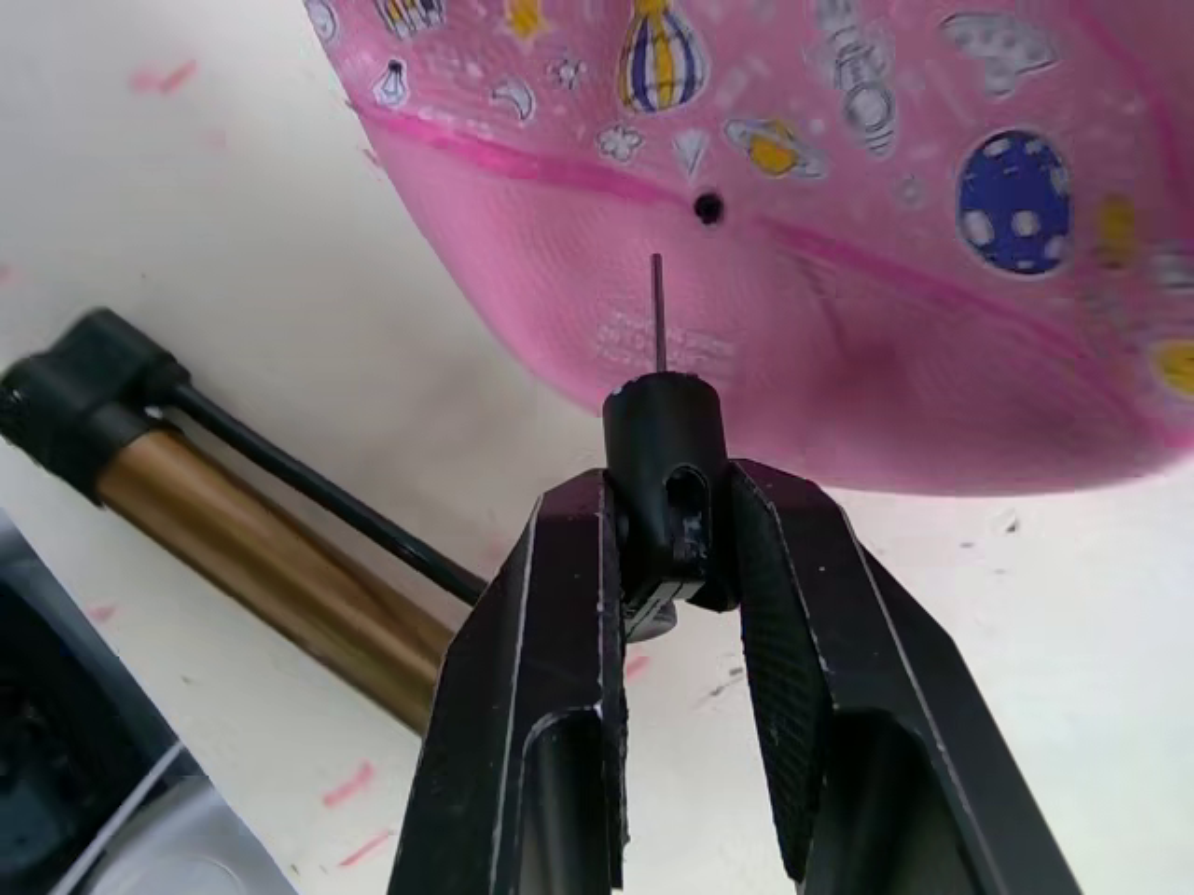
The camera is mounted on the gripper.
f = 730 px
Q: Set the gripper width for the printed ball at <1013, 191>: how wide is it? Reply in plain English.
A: Edge to edge, the printed ball at <1013, 191> spans 0.6 inches.
